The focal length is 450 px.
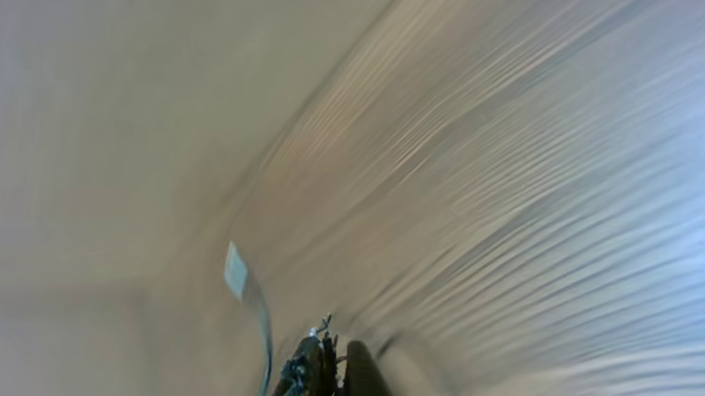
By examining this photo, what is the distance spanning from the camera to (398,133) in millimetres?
456

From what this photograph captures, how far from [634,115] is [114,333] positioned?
111.1 centimetres

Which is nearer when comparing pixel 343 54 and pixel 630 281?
pixel 630 281

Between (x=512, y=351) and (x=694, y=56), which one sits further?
(x=512, y=351)

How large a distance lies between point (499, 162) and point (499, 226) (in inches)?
2.10

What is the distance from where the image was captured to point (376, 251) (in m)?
0.480

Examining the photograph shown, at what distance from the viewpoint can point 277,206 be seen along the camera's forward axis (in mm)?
631

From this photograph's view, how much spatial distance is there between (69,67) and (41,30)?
0.047 meters

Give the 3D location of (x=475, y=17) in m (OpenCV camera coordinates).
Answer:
(0.106, -0.157, 0.388)

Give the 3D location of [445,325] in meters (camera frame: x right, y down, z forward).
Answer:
(0.085, 0.118, 0.412)

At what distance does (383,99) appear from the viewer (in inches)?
18.56

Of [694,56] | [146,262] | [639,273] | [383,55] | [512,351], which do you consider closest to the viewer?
[694,56]

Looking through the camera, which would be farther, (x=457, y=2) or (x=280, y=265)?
(x=280, y=265)

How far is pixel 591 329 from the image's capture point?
31.6cm

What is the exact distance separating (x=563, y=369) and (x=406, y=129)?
250 mm

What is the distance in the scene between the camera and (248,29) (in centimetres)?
44.6

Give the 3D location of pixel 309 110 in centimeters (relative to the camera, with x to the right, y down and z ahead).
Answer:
(-5.6, -11.3, 57.3)

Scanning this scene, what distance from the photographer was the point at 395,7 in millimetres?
460

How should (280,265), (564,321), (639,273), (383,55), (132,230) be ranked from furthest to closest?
(132,230), (280,265), (383,55), (564,321), (639,273)

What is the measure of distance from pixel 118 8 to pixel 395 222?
32.1 cm

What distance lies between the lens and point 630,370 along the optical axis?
11.72 inches

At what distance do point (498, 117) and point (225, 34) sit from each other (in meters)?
0.276

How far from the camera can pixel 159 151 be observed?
59.1cm
